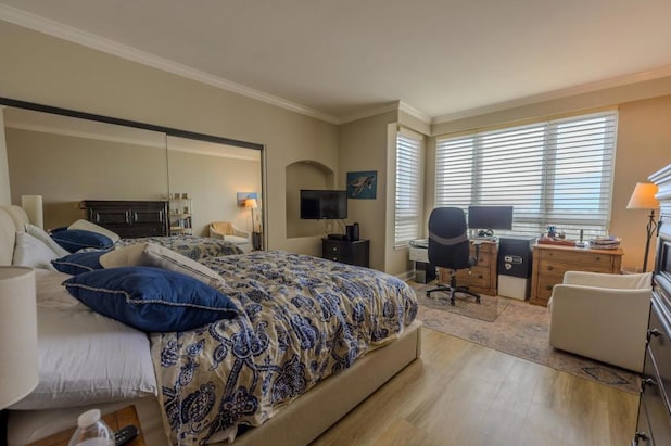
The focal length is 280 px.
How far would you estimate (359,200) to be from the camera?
4.41 m

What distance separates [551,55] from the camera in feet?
8.60

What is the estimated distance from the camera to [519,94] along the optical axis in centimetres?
357

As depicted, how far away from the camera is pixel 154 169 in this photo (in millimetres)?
2838

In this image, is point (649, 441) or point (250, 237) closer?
point (649, 441)

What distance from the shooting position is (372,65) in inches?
113

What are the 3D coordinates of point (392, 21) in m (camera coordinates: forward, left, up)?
(2.17, -0.45, 1.59)

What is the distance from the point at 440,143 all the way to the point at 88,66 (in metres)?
4.51

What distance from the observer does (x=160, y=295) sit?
104 centimetres

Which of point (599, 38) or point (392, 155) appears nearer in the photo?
point (599, 38)

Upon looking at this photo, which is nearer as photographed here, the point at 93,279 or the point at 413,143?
the point at 93,279

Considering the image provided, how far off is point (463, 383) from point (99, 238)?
118 inches

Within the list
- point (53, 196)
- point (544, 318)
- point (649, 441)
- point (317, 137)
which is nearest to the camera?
point (649, 441)

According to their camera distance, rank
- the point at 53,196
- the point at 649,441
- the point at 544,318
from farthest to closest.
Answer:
the point at 544,318 → the point at 53,196 → the point at 649,441

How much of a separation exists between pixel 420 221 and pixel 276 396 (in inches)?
162

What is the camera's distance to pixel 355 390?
5.48 feet

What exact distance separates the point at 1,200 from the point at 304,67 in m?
2.72

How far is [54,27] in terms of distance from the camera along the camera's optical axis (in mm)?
2245

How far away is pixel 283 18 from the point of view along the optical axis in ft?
7.13

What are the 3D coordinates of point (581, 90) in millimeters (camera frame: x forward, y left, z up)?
(3291, -2977, 1602)

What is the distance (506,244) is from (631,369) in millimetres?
1892

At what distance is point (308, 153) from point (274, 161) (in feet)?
2.13

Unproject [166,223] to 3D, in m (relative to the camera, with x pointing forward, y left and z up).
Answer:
(2.90, 1.75, 0.00)
